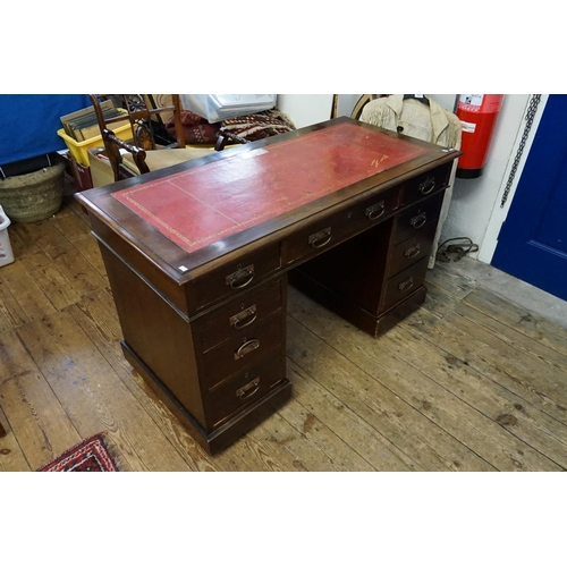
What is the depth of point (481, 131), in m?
2.156
